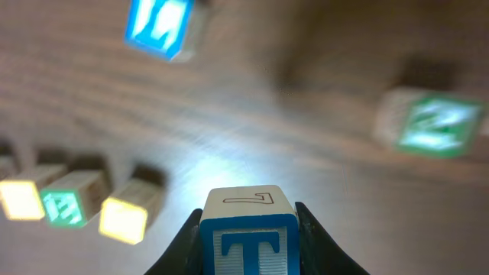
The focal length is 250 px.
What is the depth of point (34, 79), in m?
0.180
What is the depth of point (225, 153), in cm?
17.8
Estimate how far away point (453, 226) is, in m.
0.172
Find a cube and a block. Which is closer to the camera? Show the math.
Cube: pixel (21, 186), depth ≈ 17.3 cm
Block: pixel (248, 221), depth ≈ 7.7 cm
Comparison: 7.7 < 17.3
Closer to the camera: block
